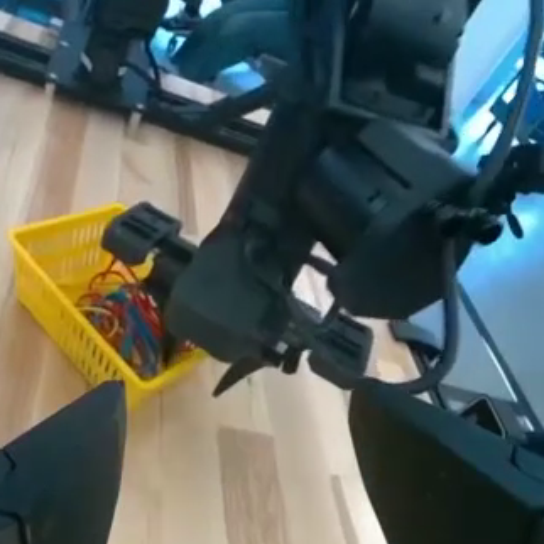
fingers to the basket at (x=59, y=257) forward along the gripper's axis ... 31.8 cm
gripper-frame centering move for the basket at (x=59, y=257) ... 11.8 cm to the left and 5.4 cm down
